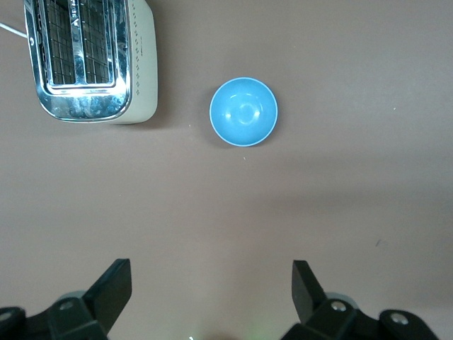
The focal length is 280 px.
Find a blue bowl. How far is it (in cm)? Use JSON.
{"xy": [244, 110], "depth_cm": 58.1}
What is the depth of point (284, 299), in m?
0.667
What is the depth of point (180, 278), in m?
0.661
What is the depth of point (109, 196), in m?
0.630
